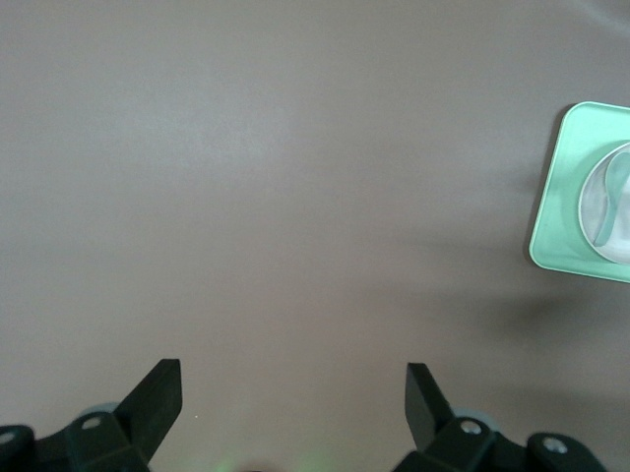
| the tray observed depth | 23.7 inches |
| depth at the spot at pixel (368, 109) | 22.8 inches |
